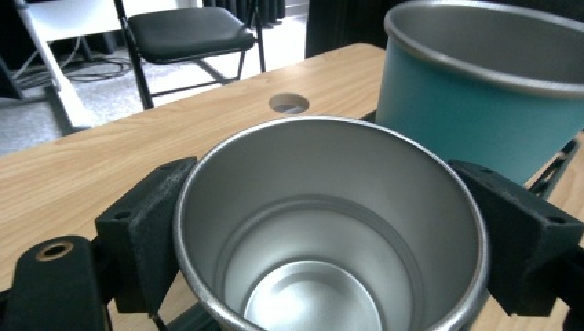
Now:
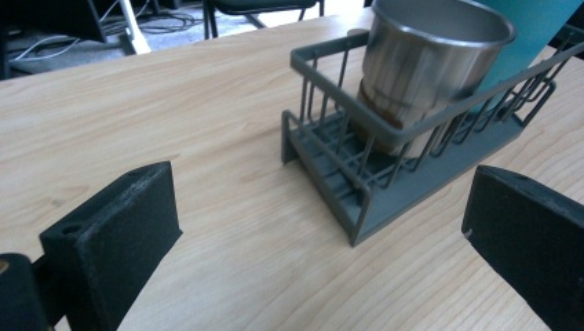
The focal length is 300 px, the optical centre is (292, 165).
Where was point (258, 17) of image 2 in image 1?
[202, 56]
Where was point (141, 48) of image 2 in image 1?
[69, 101]
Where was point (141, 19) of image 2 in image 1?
[71, 67]
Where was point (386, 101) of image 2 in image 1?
out of view
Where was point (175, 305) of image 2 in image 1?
out of view
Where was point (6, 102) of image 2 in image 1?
out of view
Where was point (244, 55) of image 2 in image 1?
[129, 154]
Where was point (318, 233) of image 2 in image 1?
out of view
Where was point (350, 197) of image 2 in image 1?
out of view
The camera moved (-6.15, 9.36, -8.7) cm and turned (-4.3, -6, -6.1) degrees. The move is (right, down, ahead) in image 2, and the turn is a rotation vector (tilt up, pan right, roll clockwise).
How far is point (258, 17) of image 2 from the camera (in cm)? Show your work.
Match in image 1: (202, 56)
Lens distortion: small
Without the rotation = (202, 56) rotated by (4.3, 6, 6.1) degrees = (246, 25)
Parallax in x = 246 - 258 = -12 px
Pixels from centre = 246 - 292 = -46 px
Depth = (focal length * move right - pixels from centre * move ahead) / parallax = (300 * (-6.15) - (-46) * (-8.7)) / (-12) = (-1845 - 400.2) / (-12) = -2245.2 / (-12) = 187.1 cm
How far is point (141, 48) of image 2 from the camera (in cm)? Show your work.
Match in image 1: (69, 101)
Lens distortion: small
Without the rotation = (69, 101) rotated by (4.3, 6, 6.1) degrees = (119, 61)
Parallax in x = 119 - 141 = -22 px
Pixels from centre = 119 - 292 = -173 px
Depth = (focal length * move right - pixels from centre * move ahead) / parallax = (300 * (-6.15) - (-173) * (-8.7)) / (-22) = (-1845 - 1505.1) / (-22) = -3350.1 / (-22) = 152.3 cm
